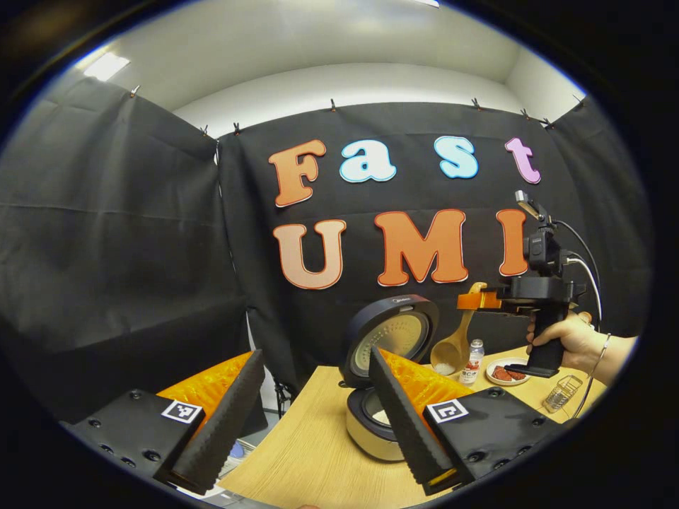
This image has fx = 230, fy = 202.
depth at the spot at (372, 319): 323 millimetres
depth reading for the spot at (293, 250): 937 millimetres
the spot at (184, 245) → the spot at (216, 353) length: 504 millimetres
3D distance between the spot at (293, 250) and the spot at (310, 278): 153 millimetres
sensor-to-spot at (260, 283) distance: 983 millimetres
